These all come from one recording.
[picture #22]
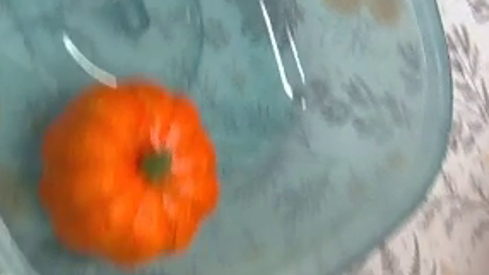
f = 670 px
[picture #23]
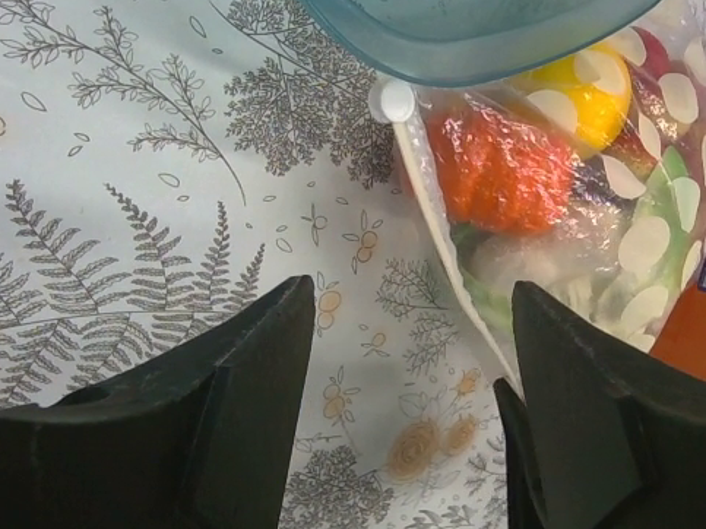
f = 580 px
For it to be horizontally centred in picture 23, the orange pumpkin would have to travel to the left.
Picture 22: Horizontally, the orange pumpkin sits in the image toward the left.
